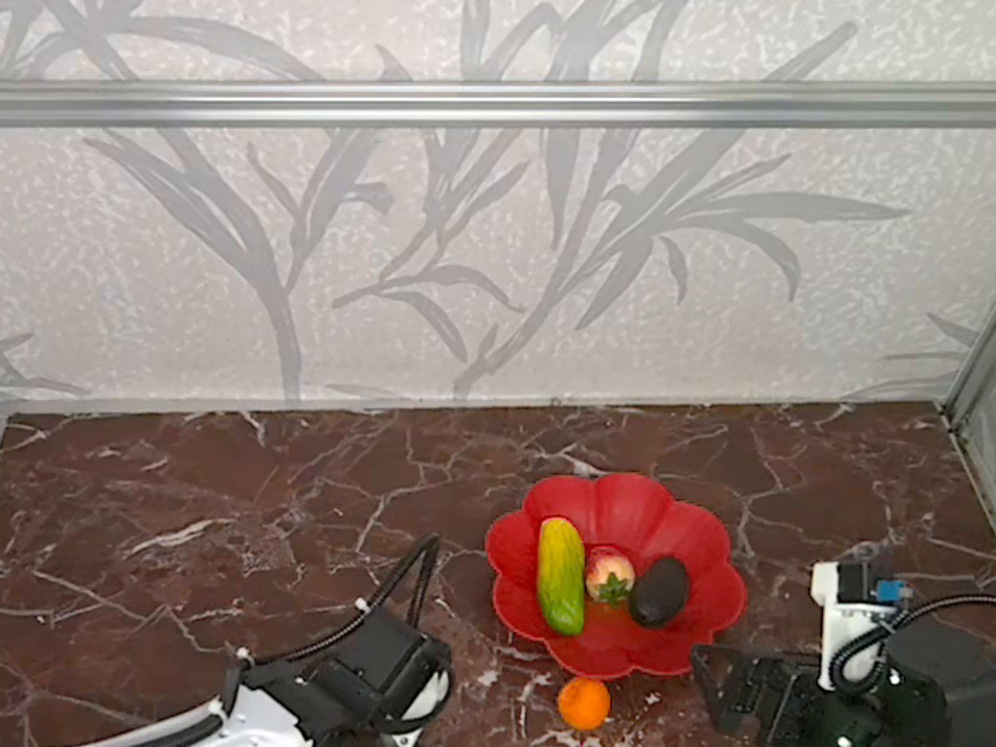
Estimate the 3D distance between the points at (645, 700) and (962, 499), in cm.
47.2
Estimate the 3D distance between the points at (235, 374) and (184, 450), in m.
0.115
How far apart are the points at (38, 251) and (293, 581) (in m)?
0.444
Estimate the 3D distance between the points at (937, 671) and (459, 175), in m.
0.664
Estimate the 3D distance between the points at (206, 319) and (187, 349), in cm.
5.5
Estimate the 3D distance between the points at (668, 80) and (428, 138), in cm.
23.0
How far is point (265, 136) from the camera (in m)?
1.013
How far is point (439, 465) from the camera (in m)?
1.184
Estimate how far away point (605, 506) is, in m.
1.113
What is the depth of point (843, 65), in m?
0.966
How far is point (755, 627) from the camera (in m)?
1.054
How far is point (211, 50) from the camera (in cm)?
94.4
